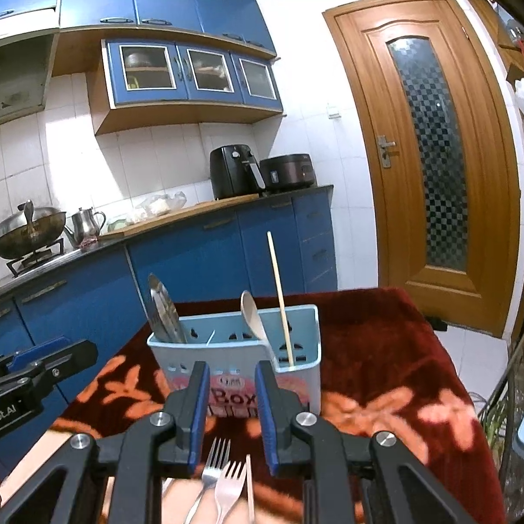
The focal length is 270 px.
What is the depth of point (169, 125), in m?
1.23
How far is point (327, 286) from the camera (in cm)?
160.0
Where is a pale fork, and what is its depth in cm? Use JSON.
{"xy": [230, 485], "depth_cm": 20.7}
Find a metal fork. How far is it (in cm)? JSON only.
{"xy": [218, 455], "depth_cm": 24.9}
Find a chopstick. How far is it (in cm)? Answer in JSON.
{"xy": [286, 332], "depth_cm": 28.5}
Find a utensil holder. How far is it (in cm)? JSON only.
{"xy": [233, 353], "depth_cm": 25.9}
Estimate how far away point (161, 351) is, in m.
0.29
